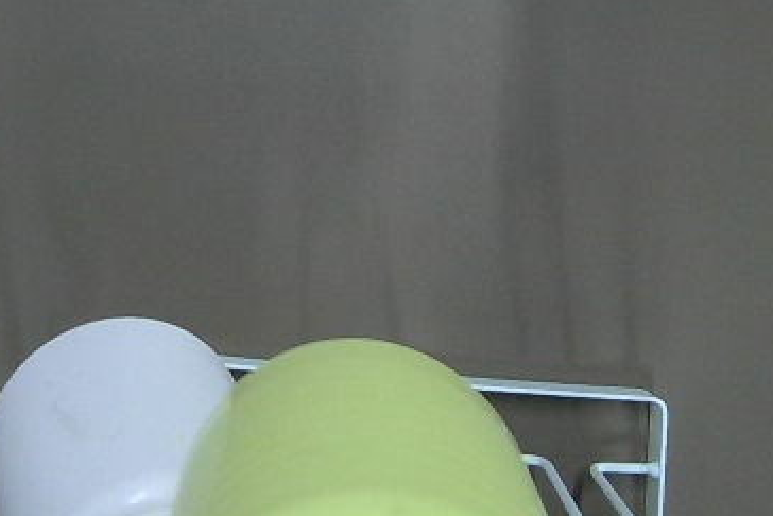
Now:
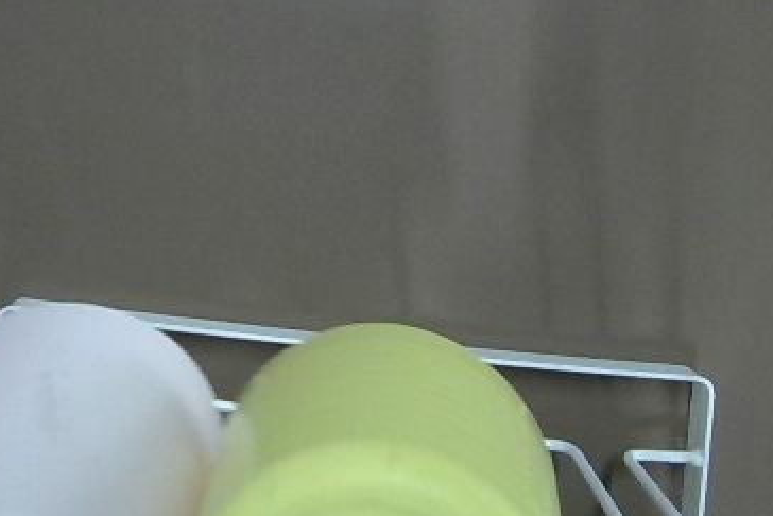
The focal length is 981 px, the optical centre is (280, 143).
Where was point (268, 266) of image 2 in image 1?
[277, 308]
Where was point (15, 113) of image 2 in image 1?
[57, 180]
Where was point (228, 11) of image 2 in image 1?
[238, 89]
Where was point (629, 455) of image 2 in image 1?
[595, 468]
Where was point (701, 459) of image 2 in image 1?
[658, 470]
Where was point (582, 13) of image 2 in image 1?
[542, 85]
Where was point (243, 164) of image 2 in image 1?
[253, 220]
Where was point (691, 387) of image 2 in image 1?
[648, 407]
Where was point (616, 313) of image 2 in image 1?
[581, 343]
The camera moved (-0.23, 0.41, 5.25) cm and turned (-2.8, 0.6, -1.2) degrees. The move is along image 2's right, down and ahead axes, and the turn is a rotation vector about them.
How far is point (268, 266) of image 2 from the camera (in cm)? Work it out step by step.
Same point in image 1: (277, 308)
Lens distortion: small
Corrected for the turn = (277, 308) rotated by (2.8, -0.6, 1.2) degrees = (264, 259)
Parallax in y = 259 - 266 = -7 px, too small to triangulate
Estimated depth ≈ 32.4 cm
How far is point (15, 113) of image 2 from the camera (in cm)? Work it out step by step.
Same point in image 1: (57, 180)
Lens distortion: small
Corrected for the turn = (57, 180) rotated by (2.8, -0.6, 1.2) degrees = (46, 127)
Parallax in x = 46 - 15 = 31 px
Pixels from centre = 46 - 280 = -234 px
Depth = (focal length × move right - pixels from centre × move ahead) / parallax = (981 × (-0.23) - (-234) × 5.25) / 31 = (-225.63 - (-1228.5)) / 31 = 1002.87 / 31 = 32.4 cm
